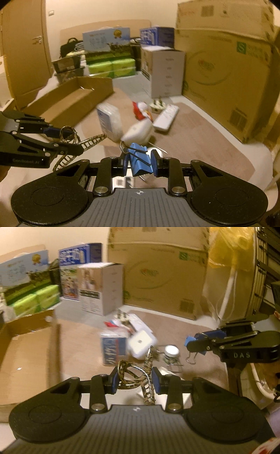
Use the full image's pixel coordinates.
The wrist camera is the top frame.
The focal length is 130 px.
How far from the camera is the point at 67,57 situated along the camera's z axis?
60.6 centimetres

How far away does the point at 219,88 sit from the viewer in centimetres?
31.9

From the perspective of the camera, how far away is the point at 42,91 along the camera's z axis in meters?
0.659

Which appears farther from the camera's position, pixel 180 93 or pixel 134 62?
pixel 134 62

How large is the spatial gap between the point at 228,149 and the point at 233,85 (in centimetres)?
16.4

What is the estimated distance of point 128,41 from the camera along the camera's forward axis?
656mm

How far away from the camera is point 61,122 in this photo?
0.313 m

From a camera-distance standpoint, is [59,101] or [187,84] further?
[59,101]

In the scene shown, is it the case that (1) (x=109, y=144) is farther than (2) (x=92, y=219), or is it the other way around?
(1) (x=109, y=144)

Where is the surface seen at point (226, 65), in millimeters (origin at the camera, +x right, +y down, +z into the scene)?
(230, -147, 268)

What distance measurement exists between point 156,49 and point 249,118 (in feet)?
1.187

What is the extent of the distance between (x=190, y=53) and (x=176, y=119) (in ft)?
0.802

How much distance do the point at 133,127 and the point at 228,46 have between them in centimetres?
32.3

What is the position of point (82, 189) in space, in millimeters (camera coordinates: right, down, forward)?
(-28, 33, 52)

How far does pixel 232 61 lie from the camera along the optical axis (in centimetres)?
24.5

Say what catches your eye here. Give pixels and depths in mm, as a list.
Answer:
- blue binder clip (139, 161): 126 mm
- plug (157, 106): 406 mm
- red-white toy (140, 110): 356 mm
- brown mat (201, 139): 305 mm
- white remote (166, 117): 360 mm

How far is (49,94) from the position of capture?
43.8cm

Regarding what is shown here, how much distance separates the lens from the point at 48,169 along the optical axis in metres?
0.236
